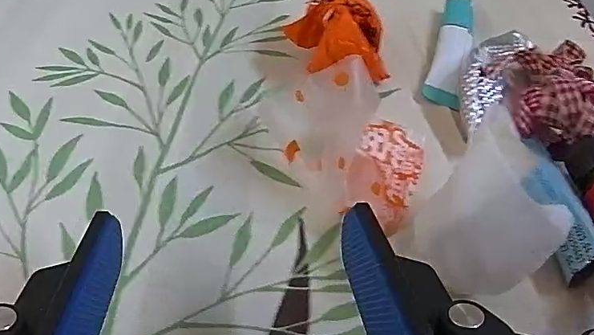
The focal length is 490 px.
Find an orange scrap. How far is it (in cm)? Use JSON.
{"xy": [341, 25], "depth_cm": 20.3}
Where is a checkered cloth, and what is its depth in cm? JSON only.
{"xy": [555, 97], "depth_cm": 18.0}
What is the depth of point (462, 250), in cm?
12.7
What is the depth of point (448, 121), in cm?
20.6
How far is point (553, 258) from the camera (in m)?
0.15
